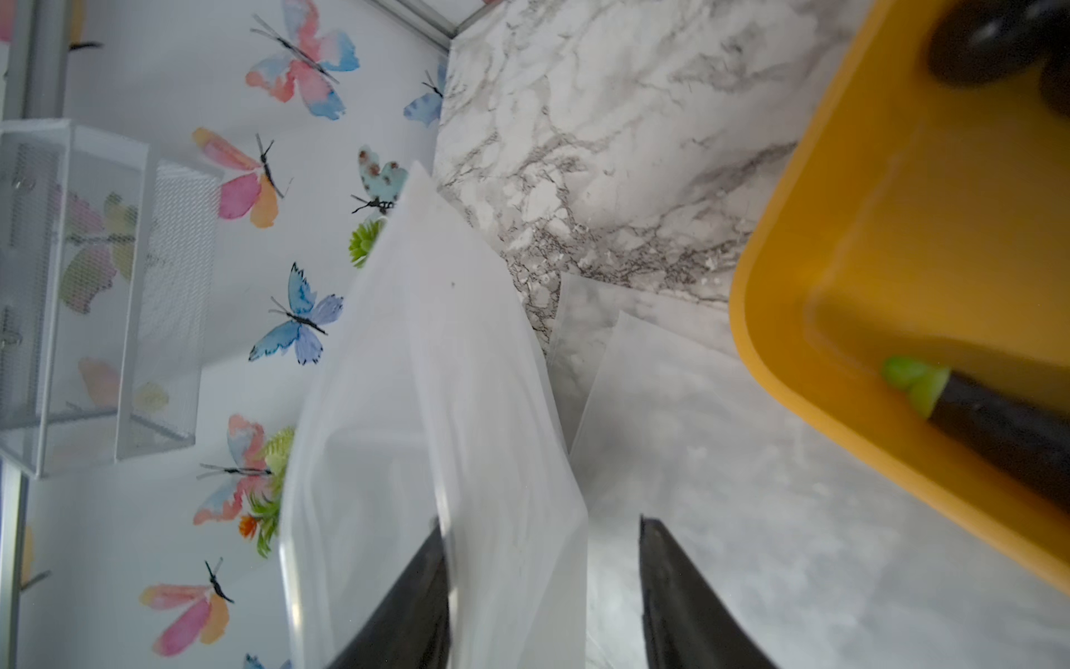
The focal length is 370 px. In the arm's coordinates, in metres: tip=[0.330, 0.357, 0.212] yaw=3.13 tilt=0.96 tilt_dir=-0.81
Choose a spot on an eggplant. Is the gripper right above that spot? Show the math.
Eggplant: pixel (949, 407)
Where the gripper would land: (767, 461)
Offset right in the picture ~ 0.081 m
Offset up in the picture ~ 0.033 m
Picture right, in the arm's axes = (cos(yaw), sin(yaw)) = (cos(3.13), sin(3.13)) = (-1.000, 0.012)
Picture up, in the arm's axes = (-sin(yaw), cos(yaw)) = (-0.012, -1.000)
Move = offset right * picture right + offset up * picture up = 0.081 * (-1.000, 0.012) + 0.033 * (-0.012, -1.000) = (-0.081, -0.032) m
Target = tip + move = (0.330, 0.357) + (-0.081, -0.032) = (0.249, 0.325) m
Distance to move = sqrt((-0.081)**2 + (-0.032)**2) = 0.087 m
Lined up (within 0.02 m)? 0.087 >= 0.02, so no
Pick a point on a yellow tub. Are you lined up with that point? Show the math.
Yellow tub: pixel (908, 252)
Where the gripper would land: (767, 461)
Offset right in the picture ~ 0.075 m
Offset up in the picture ~ 0.107 m
Picture right, in the arm's axes = (cos(yaw), sin(yaw)) = (cos(3.13), sin(3.13)) = (-1.000, 0.012)
Picture up, in the arm's axes = (-sin(yaw), cos(yaw)) = (-0.012, -1.000)
Move = offset right * picture right + offset up * picture up = 0.075 * (-1.000, 0.012) + 0.107 * (-0.012, -1.000) = (-0.076, -0.106) m
Target = tip + move = (0.330, 0.357) + (-0.076, -0.106) = (0.254, 0.251) m
Distance to move = sqrt((-0.076)**2 + (-0.106)**2) = 0.130 m
Lined up (within 0.02 m)? 0.130 >= 0.02, so no
